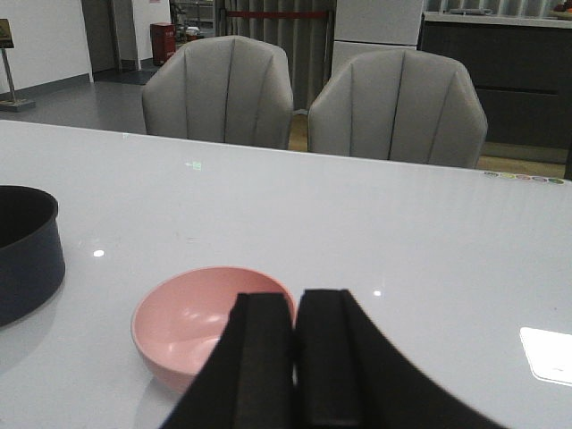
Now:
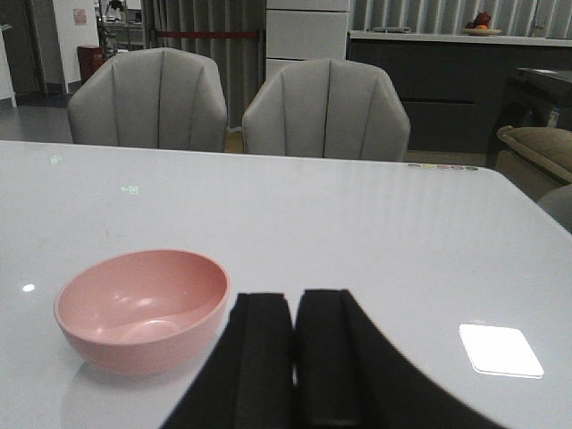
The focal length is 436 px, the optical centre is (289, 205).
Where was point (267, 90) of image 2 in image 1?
[336, 82]
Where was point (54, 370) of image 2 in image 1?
[127, 381]
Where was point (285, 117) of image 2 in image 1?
[352, 110]
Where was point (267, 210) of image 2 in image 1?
[332, 219]
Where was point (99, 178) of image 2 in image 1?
[170, 173]
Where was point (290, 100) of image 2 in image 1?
[358, 93]
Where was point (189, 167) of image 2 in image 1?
[255, 165]
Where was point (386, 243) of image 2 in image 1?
[457, 267]
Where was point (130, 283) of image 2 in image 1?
[199, 299]
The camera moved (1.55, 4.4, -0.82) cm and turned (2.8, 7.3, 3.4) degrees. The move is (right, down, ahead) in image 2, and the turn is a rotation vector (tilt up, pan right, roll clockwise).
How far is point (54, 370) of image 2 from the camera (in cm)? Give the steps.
Match in image 1: (127, 381)
Lens distortion: small
Without the rotation = (127, 381) rotated by (-2.8, -7.3, -3.4) degrees = (68, 429)
Shift in y = 429 - 370 = 59 px
Pixels from centre = 429 - 205 = 224 px
Depth = (focal length * move down - pixels from centre * move ahead) / shift = (436 * 4.4 - 224 * (-0.82)) / 59 = (1918.4 - (-183.68)) / 59 = 2102.08 / 59 = 35.6 cm
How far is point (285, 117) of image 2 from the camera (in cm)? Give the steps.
Match in image 1: (352, 110)
Lens distortion: small
Without the rotation = (352, 110) rotated by (-2.8, -7.3, -3.4) degrees = (291, 131)
Shift in y = 131 - 117 = 14 px
Pixels from centre = 131 - 205 = -74 px
Depth = (focal length * move down - pixels from centre * move ahead) / shift = (436 * 4.4 - (-74) * (-0.82)) / 14 = (1918.4 - 60.68) / 14 = 1857.72 / 14 = 132.7 cm
